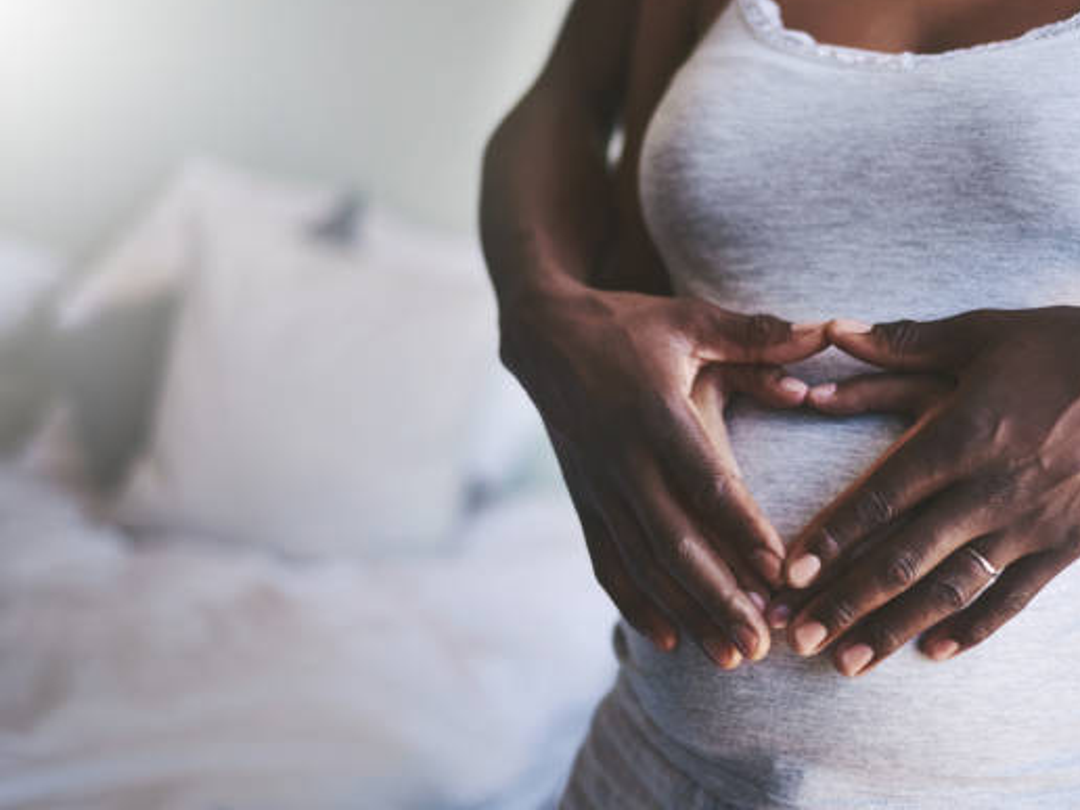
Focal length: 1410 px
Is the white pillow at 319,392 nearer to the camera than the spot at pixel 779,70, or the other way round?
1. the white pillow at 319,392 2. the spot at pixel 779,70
2. the spot at pixel 779,70
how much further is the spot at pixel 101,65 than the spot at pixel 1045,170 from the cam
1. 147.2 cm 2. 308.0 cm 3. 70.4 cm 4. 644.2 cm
1. 147.2 cm
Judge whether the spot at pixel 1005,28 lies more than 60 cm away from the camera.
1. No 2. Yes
2. Yes
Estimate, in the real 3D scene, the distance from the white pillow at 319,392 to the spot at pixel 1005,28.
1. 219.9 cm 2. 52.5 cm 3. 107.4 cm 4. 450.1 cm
3. 107.4 cm
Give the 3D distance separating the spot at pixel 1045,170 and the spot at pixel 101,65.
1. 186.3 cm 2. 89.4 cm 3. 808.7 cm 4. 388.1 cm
1. 186.3 cm
